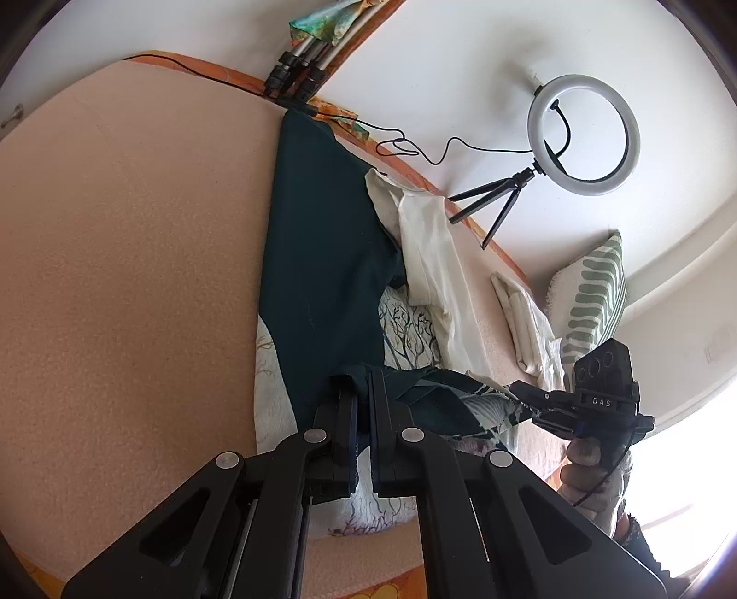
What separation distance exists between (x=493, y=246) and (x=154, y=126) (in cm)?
75.6

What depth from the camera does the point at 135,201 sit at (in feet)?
0.456

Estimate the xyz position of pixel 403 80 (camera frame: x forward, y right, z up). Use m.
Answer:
(0.374, 0.068, 0.387)

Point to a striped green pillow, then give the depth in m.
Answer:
(594,300), 0.717 m

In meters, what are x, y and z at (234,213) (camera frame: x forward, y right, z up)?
(0.192, -0.098, 0.070)

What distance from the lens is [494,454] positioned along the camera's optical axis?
6.2 cm

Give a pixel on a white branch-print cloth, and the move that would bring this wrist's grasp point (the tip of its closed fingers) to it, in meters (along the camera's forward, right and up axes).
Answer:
(410, 332), offset (0.119, 0.042, 0.011)

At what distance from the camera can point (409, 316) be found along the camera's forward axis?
25.8 cm

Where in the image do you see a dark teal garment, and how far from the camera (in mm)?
[323, 258], 220 mm

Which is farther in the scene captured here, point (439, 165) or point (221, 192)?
point (439, 165)

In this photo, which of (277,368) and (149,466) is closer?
(149,466)

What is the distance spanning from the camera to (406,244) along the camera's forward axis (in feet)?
0.928

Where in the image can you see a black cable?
(415, 148)

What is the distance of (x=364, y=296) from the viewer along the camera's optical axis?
0.218 meters

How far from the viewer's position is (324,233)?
23.5 cm

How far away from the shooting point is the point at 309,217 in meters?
0.233

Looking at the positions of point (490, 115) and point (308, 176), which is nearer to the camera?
point (308, 176)

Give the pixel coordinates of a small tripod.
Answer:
(583, 134)

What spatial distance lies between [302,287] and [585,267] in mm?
974

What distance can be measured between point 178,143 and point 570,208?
88.5 cm

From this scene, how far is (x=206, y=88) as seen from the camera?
24.3 centimetres

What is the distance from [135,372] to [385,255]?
0.221 m

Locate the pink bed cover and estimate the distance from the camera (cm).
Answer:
[129,277], 12.1 cm
